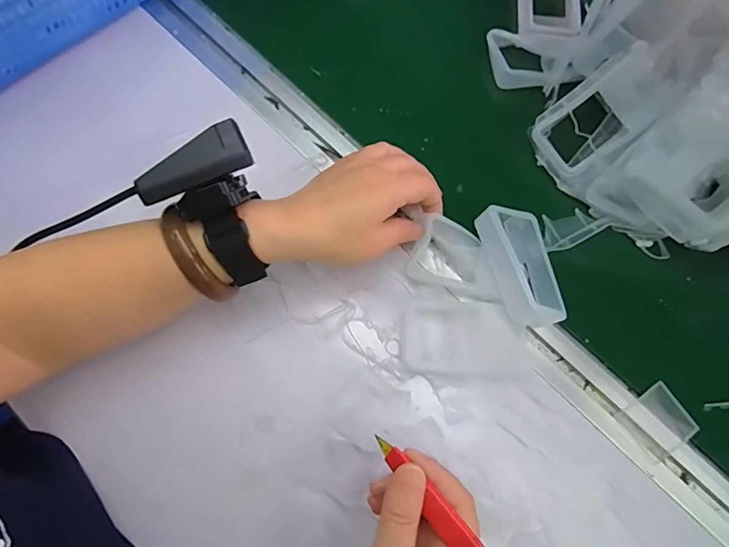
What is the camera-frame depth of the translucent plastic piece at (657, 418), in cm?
35.1
